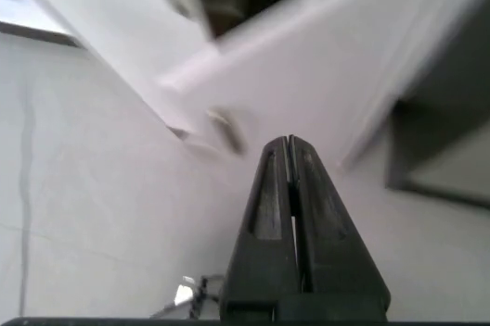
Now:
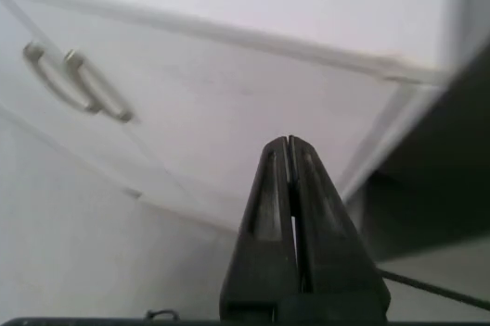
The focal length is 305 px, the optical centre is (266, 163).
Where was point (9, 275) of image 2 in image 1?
[79, 211]
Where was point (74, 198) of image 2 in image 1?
[126, 142]
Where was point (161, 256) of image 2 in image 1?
[212, 186]
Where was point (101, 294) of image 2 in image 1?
[162, 223]
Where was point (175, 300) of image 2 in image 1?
[228, 223]
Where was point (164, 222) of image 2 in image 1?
[211, 157]
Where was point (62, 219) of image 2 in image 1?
[118, 161]
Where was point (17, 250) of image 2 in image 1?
[82, 190]
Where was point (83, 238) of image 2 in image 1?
[139, 176]
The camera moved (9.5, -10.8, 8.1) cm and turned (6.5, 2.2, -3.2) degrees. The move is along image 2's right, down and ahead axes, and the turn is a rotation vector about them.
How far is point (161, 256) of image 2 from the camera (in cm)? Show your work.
Match in image 1: (212, 186)
Lens distortion: small
With the camera's turn undone = (212, 186) rotated by (-6.5, -2.2, 3.2) degrees = (197, 218)
Disparity in y = 218 - 256 = -38 px
Pixels from centre = 218 - 163 = 55 px
Depth = (focal length · move down - pixels from centre · move ahead) / disparity = (305 · (-10.8) - 55 · 8.1) / (-38) = (-3294 - 445.5) / (-38) = -3739.5 / (-38) = 98.4 cm
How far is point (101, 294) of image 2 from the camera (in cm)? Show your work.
Match in image 1: (162, 223)
Lens distortion: small
With the camera's turn undone = (162, 223) rotated by (-6.5, -2.2, 3.2) degrees = (141, 254)
Disparity in x = 141 - 101 = 40 px
Pixels from centre = 141 - 266 = -125 px
Depth = (focal length · move right - pixels from centre · move ahead) / disparity = (305 · 9.5 - (-125) · 8.1) / 40 = (2897.5 - (-1012.5)) / 40 = 3910 / 40 = 97.8 cm
